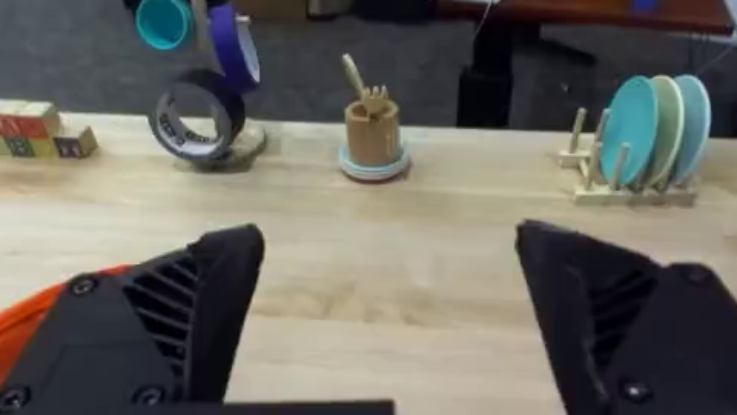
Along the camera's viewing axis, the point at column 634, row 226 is 558mm out.
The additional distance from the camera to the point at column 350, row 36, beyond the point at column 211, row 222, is 2450mm.
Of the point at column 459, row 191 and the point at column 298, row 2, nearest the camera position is the point at column 459, row 191.
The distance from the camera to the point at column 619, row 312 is 131mm.
